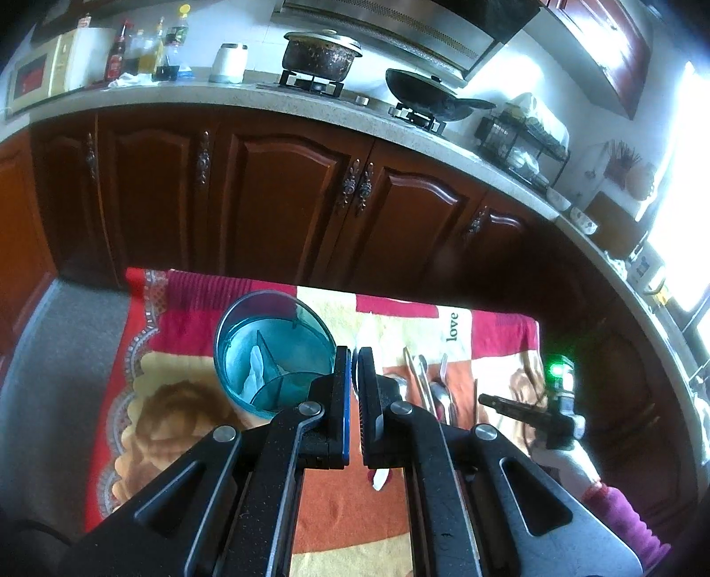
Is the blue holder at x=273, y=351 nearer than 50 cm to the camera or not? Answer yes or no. yes
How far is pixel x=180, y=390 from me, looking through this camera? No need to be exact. 28 cm
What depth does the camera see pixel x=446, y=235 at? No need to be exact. 86 cm
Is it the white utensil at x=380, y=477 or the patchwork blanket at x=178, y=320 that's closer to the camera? the white utensil
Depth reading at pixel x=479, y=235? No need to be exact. 87 cm
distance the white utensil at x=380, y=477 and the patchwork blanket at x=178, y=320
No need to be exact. 35 cm
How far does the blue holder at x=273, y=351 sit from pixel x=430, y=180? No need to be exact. 65 cm
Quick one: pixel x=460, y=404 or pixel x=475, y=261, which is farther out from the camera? pixel x=475, y=261
